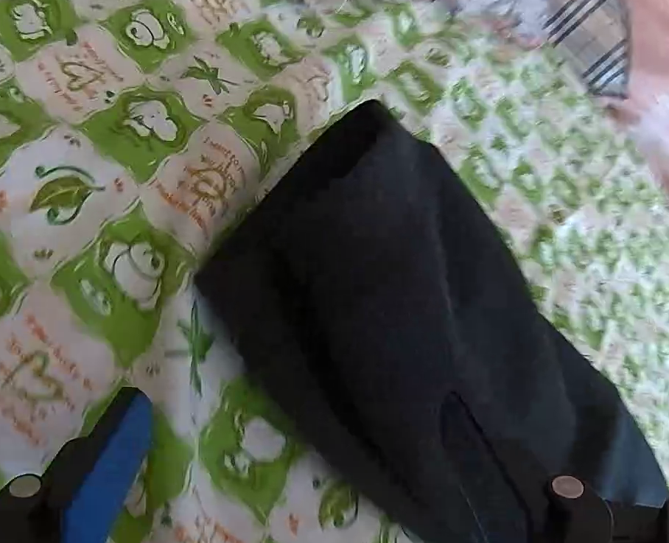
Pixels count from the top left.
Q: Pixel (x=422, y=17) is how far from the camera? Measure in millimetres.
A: around 329 millimetres
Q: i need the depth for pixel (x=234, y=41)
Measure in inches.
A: around 8.3 inches
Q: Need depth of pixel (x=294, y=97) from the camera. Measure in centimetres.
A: around 20.8 centimetres
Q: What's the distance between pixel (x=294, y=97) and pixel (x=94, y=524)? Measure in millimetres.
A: around 195 millimetres
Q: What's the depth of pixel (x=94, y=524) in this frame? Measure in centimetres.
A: around 6.8 centimetres
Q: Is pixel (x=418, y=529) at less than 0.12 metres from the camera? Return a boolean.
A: false
